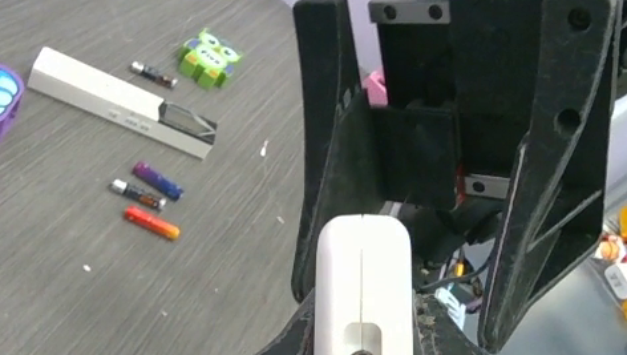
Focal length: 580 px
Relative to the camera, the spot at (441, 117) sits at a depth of 23.7 centimeters.
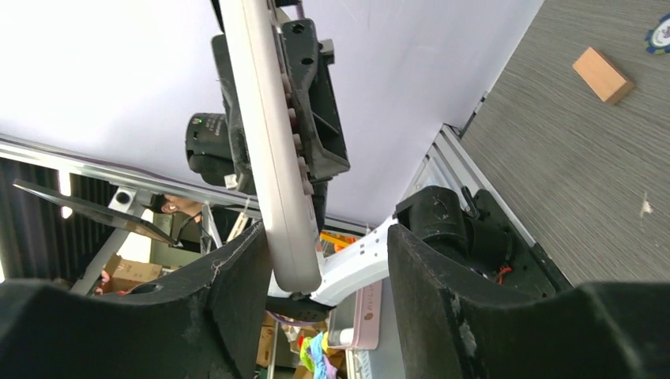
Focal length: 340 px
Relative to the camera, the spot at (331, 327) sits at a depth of 87.1 centimeters.
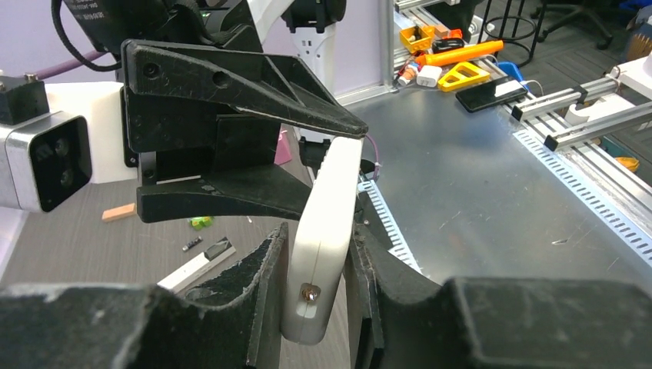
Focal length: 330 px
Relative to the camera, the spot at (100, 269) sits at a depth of 69.0 centimeters.
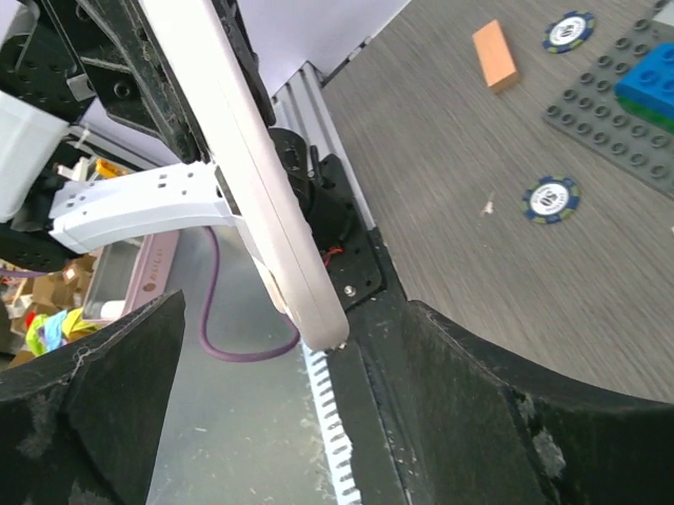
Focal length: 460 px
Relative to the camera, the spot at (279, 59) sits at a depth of 67.3 centimeters.
